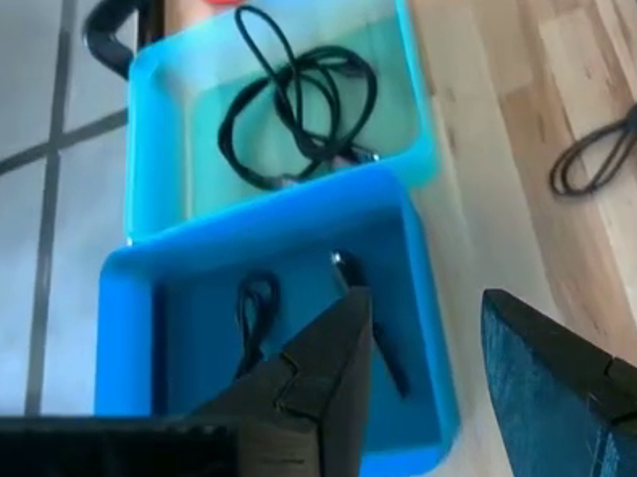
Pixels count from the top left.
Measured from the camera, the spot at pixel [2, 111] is 247.6 centimetres away.
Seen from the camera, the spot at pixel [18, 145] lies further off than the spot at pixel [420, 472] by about 205.4 centimetres.
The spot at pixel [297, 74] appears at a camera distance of 47.3 centimetres.
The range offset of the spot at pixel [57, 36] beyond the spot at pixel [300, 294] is 203.8 centimetres.
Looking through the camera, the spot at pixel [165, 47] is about 48.1 centimetres away.
